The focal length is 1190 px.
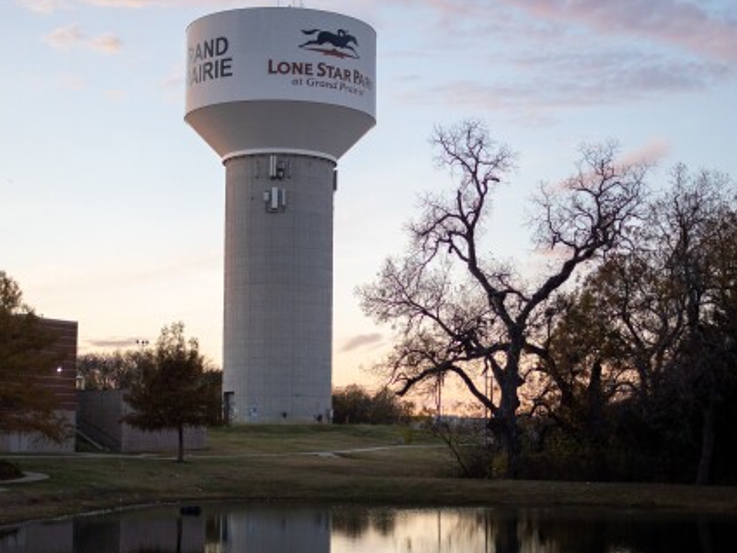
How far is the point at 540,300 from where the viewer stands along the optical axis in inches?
1950

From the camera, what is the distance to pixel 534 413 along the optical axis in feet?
164

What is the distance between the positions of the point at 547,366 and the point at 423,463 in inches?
445

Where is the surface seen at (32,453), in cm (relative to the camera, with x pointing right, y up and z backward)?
(-1565, -824, -5537)

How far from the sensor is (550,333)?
48.7 m

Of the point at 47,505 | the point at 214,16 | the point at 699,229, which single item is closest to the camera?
the point at 47,505

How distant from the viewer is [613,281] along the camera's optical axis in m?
47.0

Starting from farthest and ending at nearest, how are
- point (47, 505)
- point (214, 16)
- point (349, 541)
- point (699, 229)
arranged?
point (214, 16), point (699, 229), point (47, 505), point (349, 541)

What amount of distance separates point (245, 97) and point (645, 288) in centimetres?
3821

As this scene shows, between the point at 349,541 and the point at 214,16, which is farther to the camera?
the point at 214,16

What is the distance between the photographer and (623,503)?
136 ft

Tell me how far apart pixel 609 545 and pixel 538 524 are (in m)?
5.79

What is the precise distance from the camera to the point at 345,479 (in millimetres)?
48782

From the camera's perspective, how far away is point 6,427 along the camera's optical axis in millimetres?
42891

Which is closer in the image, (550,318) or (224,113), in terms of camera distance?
(550,318)

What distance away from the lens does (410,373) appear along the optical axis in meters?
48.8

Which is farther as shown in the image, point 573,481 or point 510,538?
point 573,481

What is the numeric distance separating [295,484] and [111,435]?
2006 centimetres

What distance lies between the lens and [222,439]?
2811 inches

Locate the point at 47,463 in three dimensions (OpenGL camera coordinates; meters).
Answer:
(-12.90, -7.54, -47.86)

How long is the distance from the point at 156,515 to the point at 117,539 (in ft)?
22.8

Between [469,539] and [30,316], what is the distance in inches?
823

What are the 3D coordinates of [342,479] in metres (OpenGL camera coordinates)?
(-1.07, -8.38, -48.85)
